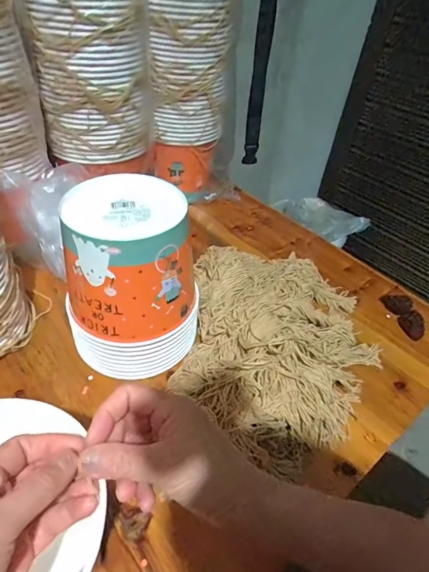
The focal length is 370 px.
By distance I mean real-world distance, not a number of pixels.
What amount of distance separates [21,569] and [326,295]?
0.491m

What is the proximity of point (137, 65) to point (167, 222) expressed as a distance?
12.09 inches

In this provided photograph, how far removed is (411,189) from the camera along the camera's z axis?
1207 millimetres

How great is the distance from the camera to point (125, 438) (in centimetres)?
27.2

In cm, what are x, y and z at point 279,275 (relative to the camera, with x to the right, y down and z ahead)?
(9.8, -1.5, 55.9)

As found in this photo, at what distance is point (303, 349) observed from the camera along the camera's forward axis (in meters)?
0.454

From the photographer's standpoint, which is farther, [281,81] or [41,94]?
[281,81]

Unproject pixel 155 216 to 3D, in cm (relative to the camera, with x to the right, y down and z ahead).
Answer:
(-6.2, -7.3, 38.5)

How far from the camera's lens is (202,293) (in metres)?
0.542

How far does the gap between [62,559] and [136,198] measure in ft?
1.134

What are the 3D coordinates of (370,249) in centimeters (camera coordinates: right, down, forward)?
(66.9, -15.8, 157.6)

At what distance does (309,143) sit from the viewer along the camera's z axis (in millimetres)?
1587

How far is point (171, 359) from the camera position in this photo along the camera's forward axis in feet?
1.524

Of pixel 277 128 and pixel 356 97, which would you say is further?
pixel 277 128

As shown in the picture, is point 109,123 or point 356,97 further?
point 356,97

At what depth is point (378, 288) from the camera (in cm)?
61.5

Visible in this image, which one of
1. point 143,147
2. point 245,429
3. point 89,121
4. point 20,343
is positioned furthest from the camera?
point 143,147

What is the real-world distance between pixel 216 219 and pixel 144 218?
412 mm

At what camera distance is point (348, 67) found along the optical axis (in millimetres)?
1363

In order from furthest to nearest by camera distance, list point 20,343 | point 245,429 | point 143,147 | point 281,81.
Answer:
point 281,81
point 143,147
point 20,343
point 245,429

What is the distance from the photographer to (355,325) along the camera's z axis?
543mm

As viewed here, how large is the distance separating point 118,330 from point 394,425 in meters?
0.342

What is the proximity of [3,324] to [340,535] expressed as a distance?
0.417m
